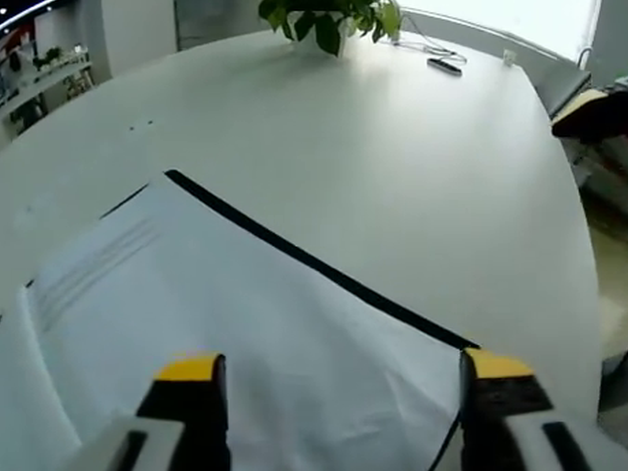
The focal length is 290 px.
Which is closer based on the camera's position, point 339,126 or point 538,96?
point 339,126

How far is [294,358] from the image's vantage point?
0.142 metres

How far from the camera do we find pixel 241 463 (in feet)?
0.335

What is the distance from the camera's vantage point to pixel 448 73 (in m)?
0.611

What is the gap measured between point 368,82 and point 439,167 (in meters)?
0.291

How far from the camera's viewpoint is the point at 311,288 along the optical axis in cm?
17.1

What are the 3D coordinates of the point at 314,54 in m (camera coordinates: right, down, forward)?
(-0.009, -0.433, 0.594)

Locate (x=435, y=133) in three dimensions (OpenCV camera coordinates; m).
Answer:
(0.160, -0.136, 0.341)

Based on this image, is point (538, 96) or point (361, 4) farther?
point (538, 96)

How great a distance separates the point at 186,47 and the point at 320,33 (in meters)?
3.182

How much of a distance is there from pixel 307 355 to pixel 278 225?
108 millimetres

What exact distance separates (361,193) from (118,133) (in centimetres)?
38.3

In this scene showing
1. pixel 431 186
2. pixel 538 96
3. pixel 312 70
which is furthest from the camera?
pixel 538 96

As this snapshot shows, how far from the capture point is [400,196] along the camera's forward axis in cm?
24.7

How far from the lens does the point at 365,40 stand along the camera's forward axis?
0.887 metres

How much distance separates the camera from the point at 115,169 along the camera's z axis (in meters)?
0.284

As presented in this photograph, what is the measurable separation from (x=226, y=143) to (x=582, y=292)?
39.7 centimetres

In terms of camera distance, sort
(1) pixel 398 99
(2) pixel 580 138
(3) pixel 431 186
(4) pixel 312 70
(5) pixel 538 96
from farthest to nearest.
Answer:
1. (5) pixel 538 96
2. (4) pixel 312 70
3. (1) pixel 398 99
4. (3) pixel 431 186
5. (2) pixel 580 138

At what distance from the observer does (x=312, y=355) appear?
0.142m

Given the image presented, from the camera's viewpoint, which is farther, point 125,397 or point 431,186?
point 431,186

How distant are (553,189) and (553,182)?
0.068 feet

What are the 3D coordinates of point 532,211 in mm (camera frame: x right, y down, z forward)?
(228, -23, 238)

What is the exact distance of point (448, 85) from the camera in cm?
52.1
